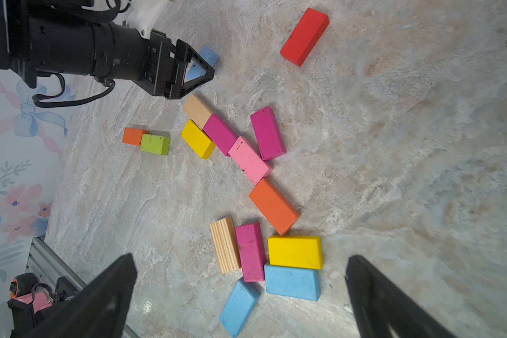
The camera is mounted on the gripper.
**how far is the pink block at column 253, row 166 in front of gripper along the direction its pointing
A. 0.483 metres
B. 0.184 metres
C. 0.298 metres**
B

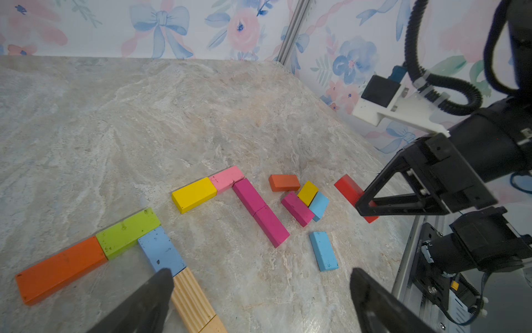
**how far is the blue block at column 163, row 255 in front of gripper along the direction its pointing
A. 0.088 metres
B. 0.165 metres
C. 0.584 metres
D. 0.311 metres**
A

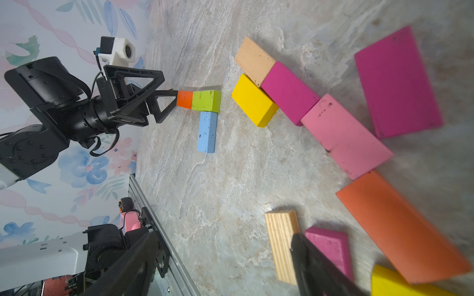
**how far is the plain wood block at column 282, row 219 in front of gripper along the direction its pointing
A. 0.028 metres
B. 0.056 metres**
B

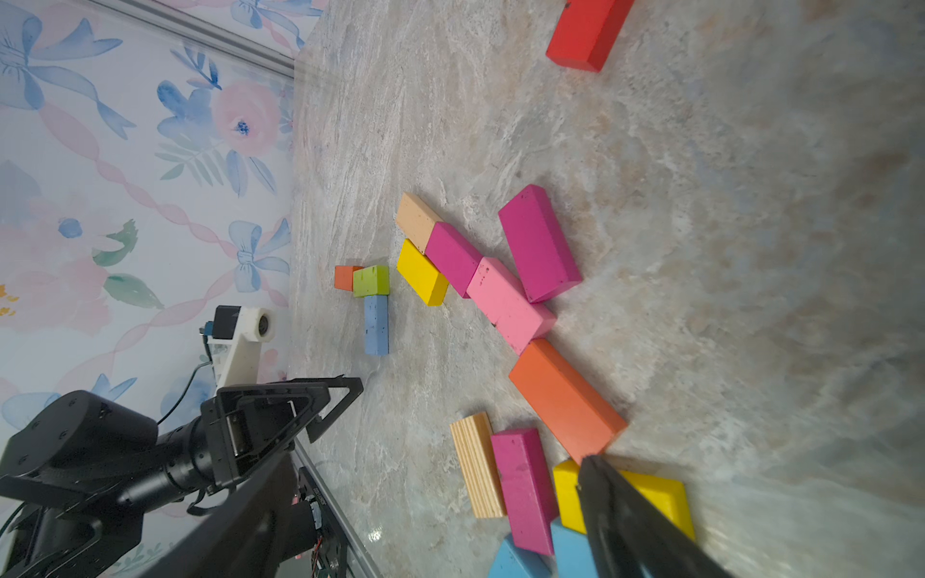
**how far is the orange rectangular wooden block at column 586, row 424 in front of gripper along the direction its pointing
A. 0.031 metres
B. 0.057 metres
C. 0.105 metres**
B

